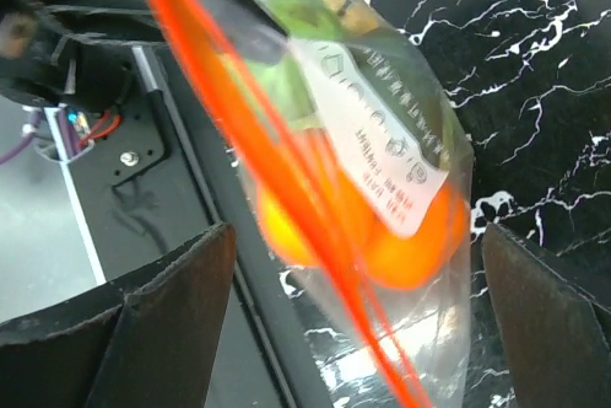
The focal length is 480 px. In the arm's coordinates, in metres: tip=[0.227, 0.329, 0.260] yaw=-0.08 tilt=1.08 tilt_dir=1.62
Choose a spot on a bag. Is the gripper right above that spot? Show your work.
Bag: at (331, 111)
Spot straight below the gripper: (434, 255)
Error right in the image ~ -0.019 m
Error up in the image ~ 0.053 m
Image right, in the arm's axes = (cos(yaw), sin(yaw)) = (cos(-0.08), sin(-0.08)) = (0.997, -0.080)
Image up, in the arm's axes = (-sin(yaw), cos(yaw)) = (0.080, 0.997)
Move = error right * image right + error up * image up = -0.019 * (0.997, -0.080) + 0.053 * (0.080, 0.997) = (-0.015, 0.054) m
New position = tip + move = (0.227, 0.329) + (-0.015, 0.054) = (0.212, 0.383) m
Distance to move = sqrt((-0.015)**2 + 0.054**2) = 0.056 m
Lined up (within 0.02 m)? 0.056 >= 0.02, so no
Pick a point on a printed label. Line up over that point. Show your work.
Printed label: at (378, 154)
Spot straight below the gripper: (434, 255)
Error right in the image ~ -0.004 m
Error up in the image ~ 0.040 m
Image right, in the arm's axes = (cos(yaw), sin(yaw)) = (cos(-0.08), sin(-0.08)) = (0.997, -0.080)
Image up, in the arm's axes = (-sin(yaw), cos(yaw)) = (0.080, 0.997)
Move = error right * image right + error up * image up = -0.004 * (0.997, -0.080) + 0.040 * (0.080, 0.997) = (-0.001, 0.040) m
New position = tip + move = (0.227, 0.329) + (-0.001, 0.040) = (0.226, 0.369) m
Distance to move = sqrt((-0.001)**2 + 0.040**2) = 0.040 m
Already lined up (within 0.02 m)? 0.040 >= 0.02, so no
